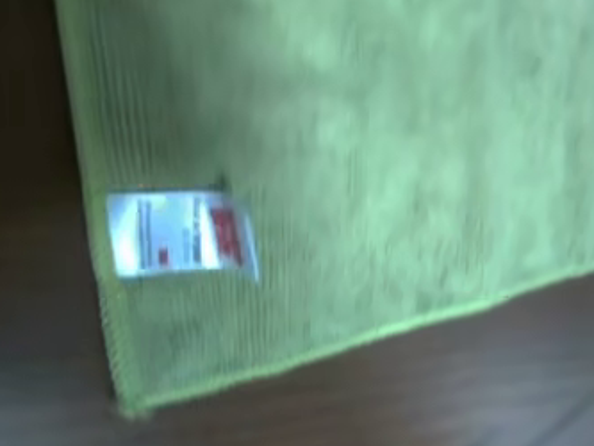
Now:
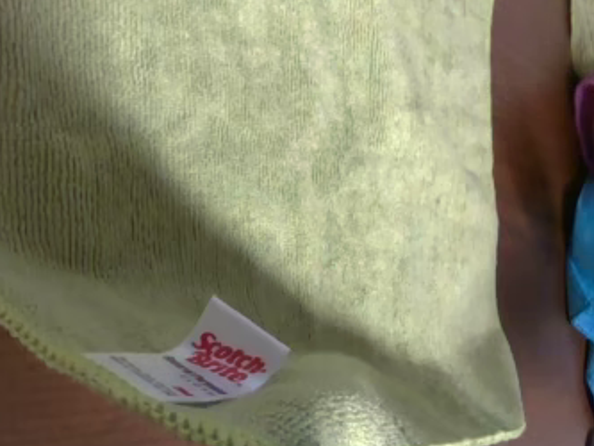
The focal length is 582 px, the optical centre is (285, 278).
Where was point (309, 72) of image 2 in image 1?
out of view
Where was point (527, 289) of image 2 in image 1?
out of view
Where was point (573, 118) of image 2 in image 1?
out of view
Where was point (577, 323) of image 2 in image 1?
out of view
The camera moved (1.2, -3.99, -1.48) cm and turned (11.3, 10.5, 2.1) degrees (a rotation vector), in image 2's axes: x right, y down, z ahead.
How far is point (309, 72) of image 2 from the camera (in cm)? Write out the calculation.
In image 1: out of view, so can't triangulate
Depth by eye ~ 23.0 cm
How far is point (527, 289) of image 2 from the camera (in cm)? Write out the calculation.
In image 1: out of view, so can't triangulate
Depth by eye ~ 38.8 cm
